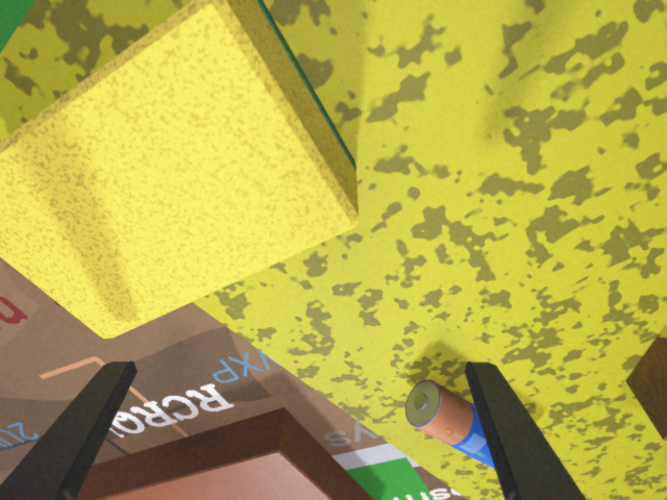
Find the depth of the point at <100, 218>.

0.104 meters from the camera.

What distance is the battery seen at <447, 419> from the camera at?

Estimated at 0.177 meters.

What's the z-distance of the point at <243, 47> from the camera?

0.082 meters.

